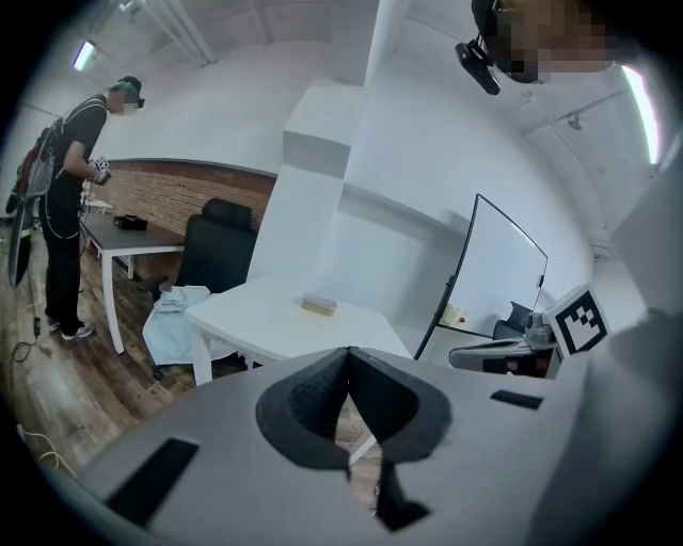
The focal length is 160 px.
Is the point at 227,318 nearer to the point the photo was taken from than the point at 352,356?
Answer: no
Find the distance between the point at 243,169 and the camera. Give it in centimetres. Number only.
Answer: 96.7
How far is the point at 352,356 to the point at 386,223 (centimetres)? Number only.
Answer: 112.8
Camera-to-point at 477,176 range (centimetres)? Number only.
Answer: 91.4
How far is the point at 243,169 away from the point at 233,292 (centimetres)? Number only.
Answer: 97.9
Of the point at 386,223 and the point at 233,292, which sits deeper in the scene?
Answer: point at 386,223
